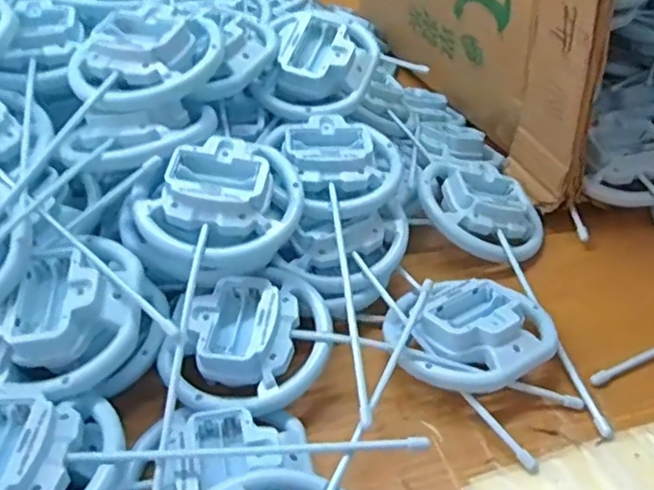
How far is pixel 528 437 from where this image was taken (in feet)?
1.149

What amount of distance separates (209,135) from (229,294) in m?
0.106

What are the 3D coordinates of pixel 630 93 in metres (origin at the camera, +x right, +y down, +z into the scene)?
(0.287, -0.143, 0.601)

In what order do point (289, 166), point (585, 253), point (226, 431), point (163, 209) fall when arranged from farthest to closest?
point (585, 253), point (289, 166), point (163, 209), point (226, 431)

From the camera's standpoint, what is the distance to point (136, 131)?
40.2 centimetres

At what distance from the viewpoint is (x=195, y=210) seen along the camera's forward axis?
1.234 feet

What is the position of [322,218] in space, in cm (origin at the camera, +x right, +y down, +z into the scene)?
(-0.3, -1.7, 41.5)

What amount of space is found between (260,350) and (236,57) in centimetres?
22.1

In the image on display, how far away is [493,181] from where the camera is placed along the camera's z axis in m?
0.495

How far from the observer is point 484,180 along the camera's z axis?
0.493 metres

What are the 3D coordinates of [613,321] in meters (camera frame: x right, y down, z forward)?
(0.195, 0.052, 0.427)

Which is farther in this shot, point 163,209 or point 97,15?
point 97,15

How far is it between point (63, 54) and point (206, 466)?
1.027 ft

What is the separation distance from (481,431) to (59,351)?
23.6 centimetres

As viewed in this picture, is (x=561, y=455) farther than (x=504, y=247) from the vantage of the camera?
No

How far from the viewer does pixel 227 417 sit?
0.338 metres

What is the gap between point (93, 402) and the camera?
0.331m

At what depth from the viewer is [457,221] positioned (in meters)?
0.464

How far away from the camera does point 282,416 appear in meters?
0.356

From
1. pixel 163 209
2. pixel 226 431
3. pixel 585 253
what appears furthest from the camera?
pixel 585 253

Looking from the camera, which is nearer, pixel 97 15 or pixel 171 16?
pixel 171 16

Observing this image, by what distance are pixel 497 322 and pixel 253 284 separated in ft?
0.490

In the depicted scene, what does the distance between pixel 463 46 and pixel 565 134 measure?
172mm
